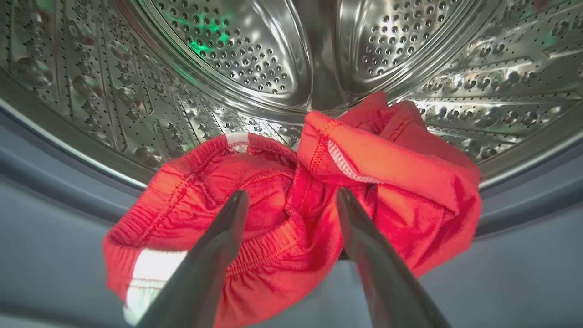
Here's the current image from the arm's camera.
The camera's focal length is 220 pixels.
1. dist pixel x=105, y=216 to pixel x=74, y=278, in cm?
3.7
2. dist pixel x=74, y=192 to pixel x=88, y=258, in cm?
4.1
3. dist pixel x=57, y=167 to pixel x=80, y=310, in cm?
8.2
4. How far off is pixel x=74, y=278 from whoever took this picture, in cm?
10.7
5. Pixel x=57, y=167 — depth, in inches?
5.0
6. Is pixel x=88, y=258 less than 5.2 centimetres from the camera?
no
